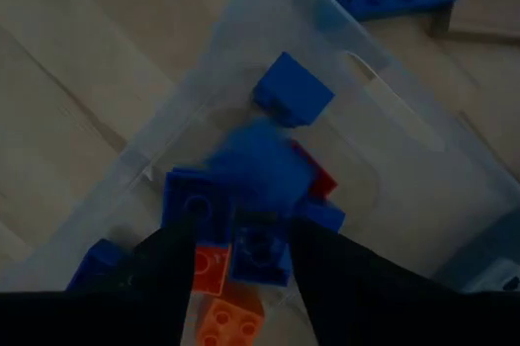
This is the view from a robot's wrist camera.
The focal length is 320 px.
If a card slides sideways across the lens and the orange brick at <230, 315> is still visible after the larger blue block at <369, 4> is hidden, which side did the card come from, left or right?
[a] left
[b] right
Answer: [b] right
If someone meant to list the larger blue block at <369, 4> and the orange brick at <230, 315> from right to left but mistakenly went left to right, which would they name first, the larger blue block at <369, 4> or the orange brick at <230, 315>?
[a] the orange brick
[b] the larger blue block
Answer: [a] the orange brick
